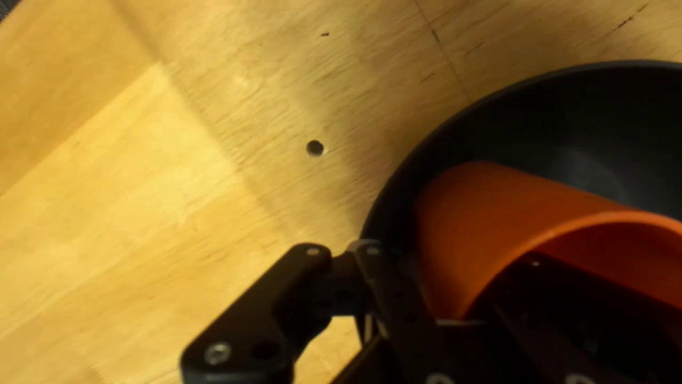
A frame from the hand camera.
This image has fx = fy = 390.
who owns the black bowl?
can't tell from the photo
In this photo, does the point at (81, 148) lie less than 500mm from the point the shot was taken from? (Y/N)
Y
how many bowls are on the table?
there is one bowl.
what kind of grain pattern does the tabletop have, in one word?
wood
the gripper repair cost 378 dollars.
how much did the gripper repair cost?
the gripper repair cost 378 dollars.
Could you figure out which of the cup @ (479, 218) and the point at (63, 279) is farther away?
the point at (63, 279)
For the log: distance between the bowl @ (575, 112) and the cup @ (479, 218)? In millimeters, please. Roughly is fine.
roughly 85mm
